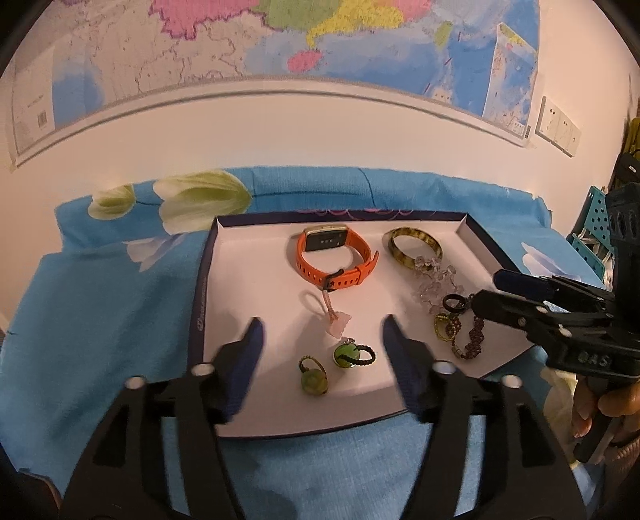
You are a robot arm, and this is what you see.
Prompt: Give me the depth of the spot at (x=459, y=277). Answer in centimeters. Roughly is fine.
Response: It's 22 centimeters away.

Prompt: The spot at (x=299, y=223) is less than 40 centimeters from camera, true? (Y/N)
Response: Y

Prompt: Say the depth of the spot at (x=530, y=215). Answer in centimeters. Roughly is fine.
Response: 40 centimeters, roughly.

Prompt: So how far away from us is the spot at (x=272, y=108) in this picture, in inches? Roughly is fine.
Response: The spot at (x=272, y=108) sits about 9 inches away.

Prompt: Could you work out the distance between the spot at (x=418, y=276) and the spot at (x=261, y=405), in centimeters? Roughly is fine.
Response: Around 17 centimeters, point to point.

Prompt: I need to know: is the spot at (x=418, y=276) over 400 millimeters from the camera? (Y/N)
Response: N

